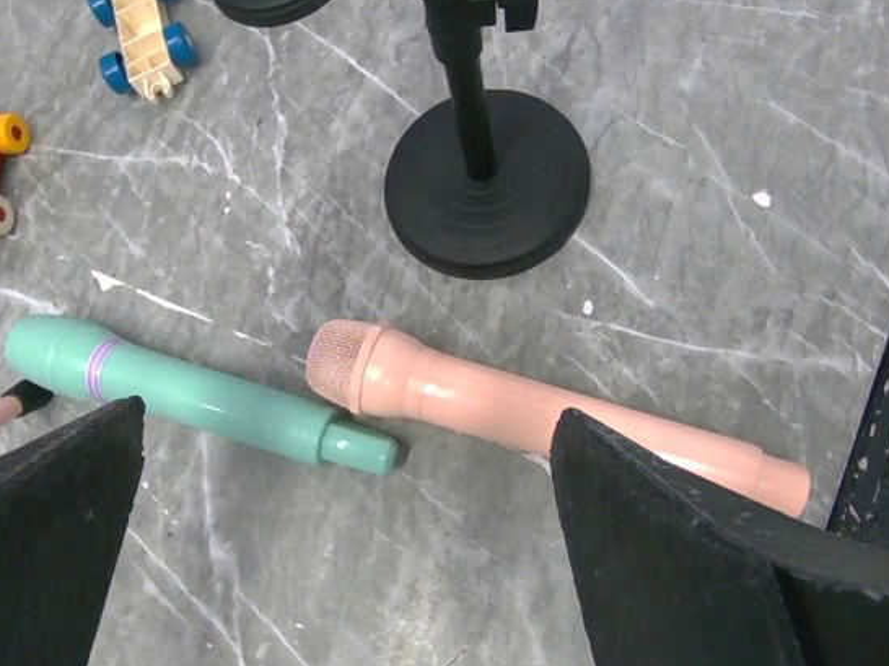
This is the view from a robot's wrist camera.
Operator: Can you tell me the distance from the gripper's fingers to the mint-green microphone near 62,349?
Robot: 29.6 cm.
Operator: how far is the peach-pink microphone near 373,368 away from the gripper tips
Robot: 19.2 cm.
